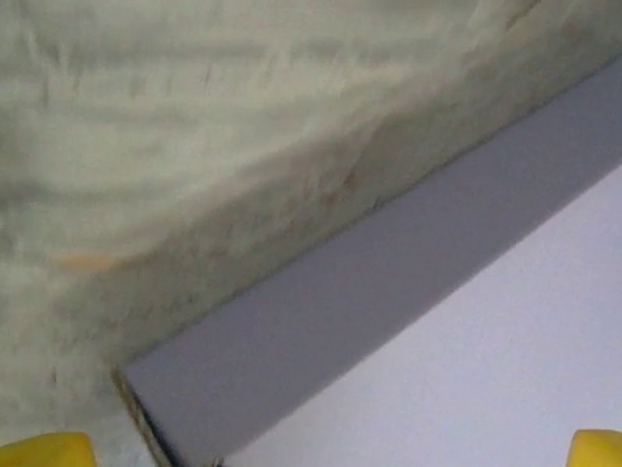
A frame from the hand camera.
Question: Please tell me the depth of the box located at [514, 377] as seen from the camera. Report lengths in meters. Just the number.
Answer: 0.146

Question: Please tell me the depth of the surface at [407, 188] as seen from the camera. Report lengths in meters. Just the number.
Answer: 0.165

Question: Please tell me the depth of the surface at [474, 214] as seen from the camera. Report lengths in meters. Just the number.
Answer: 0.147

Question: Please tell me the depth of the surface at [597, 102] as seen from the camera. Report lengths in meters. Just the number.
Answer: 0.179

